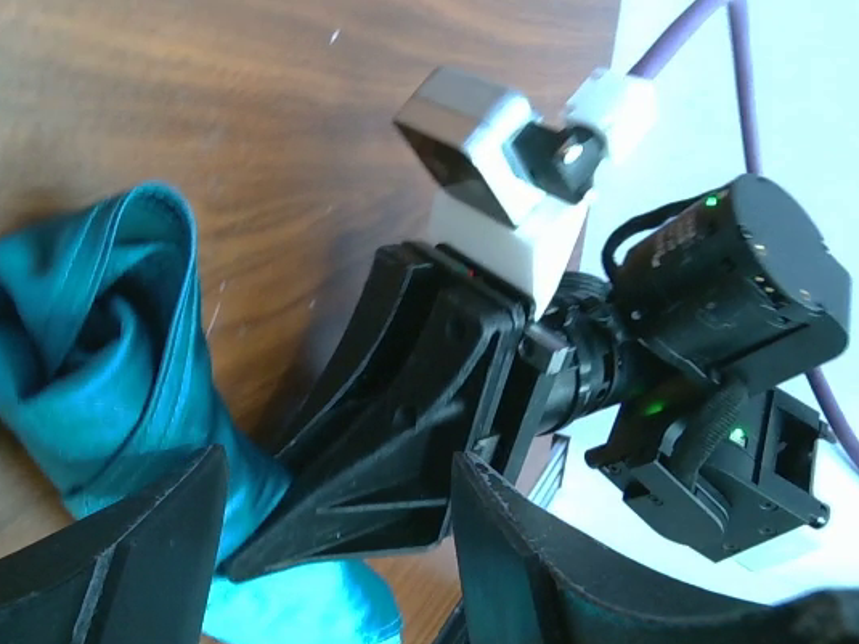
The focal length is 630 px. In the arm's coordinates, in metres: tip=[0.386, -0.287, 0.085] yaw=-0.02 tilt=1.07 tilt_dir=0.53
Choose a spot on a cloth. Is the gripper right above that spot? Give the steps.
Cloth: at (69, 313)
Going straight down, the gripper lands at: (218, 421)
Error right in the image ≈ -0.034 m
Error up in the image ≈ 0.037 m
Image right, in the arm's axes = (cos(yaw), sin(yaw)) = (cos(-0.02), sin(-0.02)) = (1.000, -0.020)
Image up, in the arm's axes = (-sin(yaw), cos(yaw)) = (0.020, 1.000)
Move = error right · image right + error up · image up = -0.034 · (1.000, -0.020) + 0.037 · (0.020, 1.000) = (-0.033, 0.038) m
Goal = tip + move = (0.386, -0.287) + (-0.033, 0.038) = (0.353, -0.249) m
Length of the move = √((-0.033)² + 0.038²) = 0.050 m
Lined up (within 0.02 m)? 0.050 ≥ 0.02, so no
